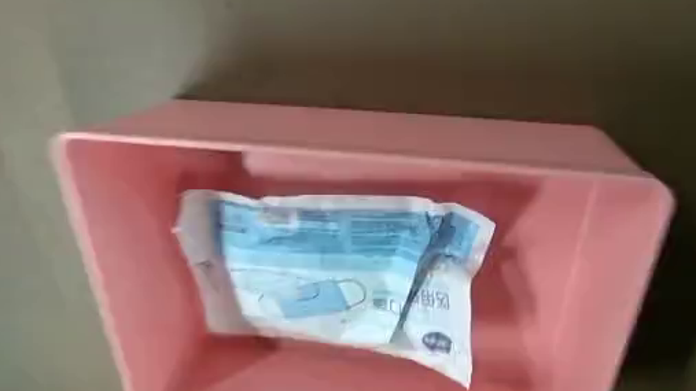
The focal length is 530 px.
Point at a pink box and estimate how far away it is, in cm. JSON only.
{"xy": [581, 218], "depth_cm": 35.5}
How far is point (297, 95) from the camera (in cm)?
35.9
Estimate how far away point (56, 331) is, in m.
0.54
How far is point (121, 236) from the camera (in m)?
0.36
